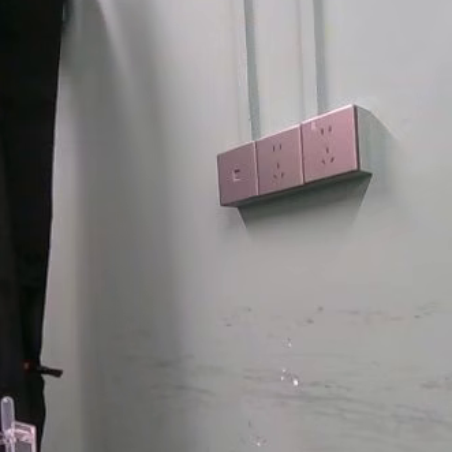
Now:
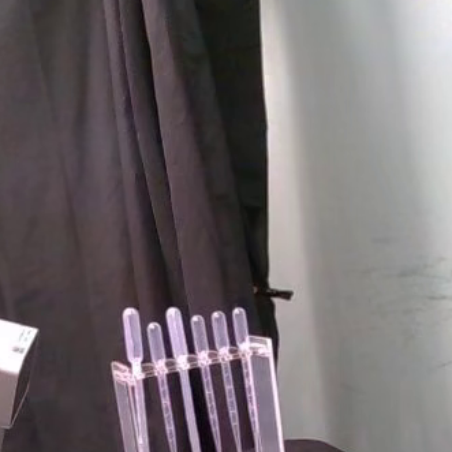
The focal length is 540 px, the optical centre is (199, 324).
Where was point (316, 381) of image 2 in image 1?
out of view
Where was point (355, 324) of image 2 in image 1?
[118, 404]
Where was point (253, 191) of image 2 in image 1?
[33, 274]
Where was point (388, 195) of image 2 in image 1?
[152, 296]
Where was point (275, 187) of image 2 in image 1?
[55, 269]
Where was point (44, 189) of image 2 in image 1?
out of view
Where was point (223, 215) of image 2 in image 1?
[1, 296]
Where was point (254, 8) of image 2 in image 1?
[50, 111]
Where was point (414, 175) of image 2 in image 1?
[173, 283]
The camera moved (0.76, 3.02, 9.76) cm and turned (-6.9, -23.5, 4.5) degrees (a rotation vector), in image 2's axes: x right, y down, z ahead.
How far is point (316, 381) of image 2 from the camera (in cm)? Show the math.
Same point in image 1: out of view, so can't triangulate
Depth by eye ~ 135.3 cm
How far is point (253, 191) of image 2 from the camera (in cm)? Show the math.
Same point in image 1: (33, 274)
Lens distortion: small
With the camera's turn undone = (33, 274) rotated by (6.9, 23.5, -4.5) degrees = (253, 214)
Parallax in y = 214 - 191 = 23 px
Pixels from centre = 214 - 324 = -110 px
Depth = (focal length * move down - pixels from centre * move ahead) / parallax = (540 * 3.02 - (-110) * 9.76) / 23 = (1630.8 - (-1073.6)) / 23 = 2704.4 / 23 = 117.6 cm
